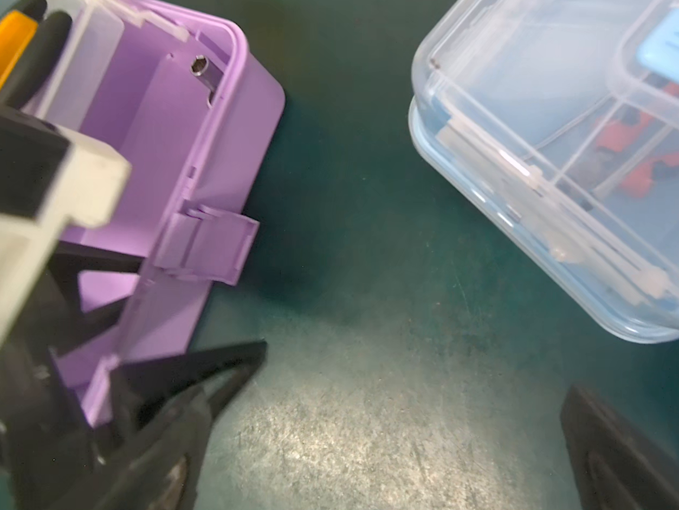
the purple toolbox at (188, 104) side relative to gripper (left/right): left
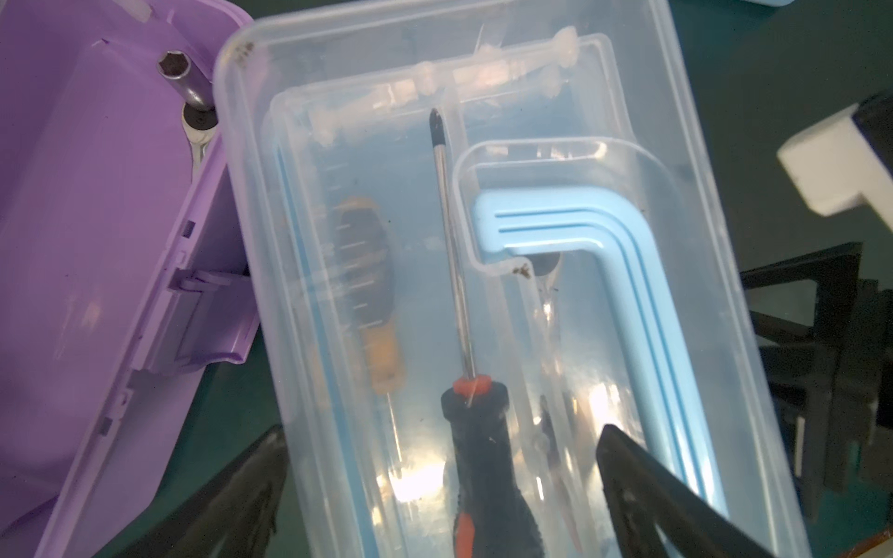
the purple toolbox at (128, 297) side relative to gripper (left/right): left
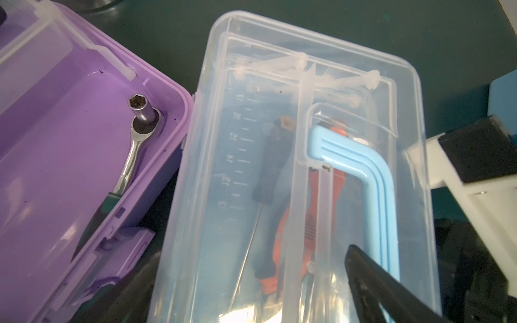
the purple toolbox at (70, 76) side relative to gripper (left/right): left
